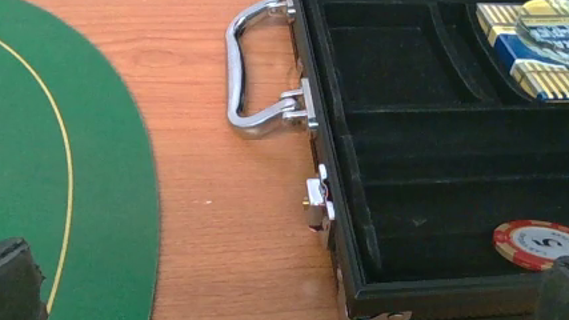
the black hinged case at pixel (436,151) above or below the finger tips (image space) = above
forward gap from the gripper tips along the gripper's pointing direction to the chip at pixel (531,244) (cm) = 9
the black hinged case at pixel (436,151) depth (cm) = 23
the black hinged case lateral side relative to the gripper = right
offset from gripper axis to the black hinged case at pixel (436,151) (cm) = 6 to the right, 5 down
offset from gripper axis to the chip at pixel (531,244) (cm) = 9 to the right, 7 down
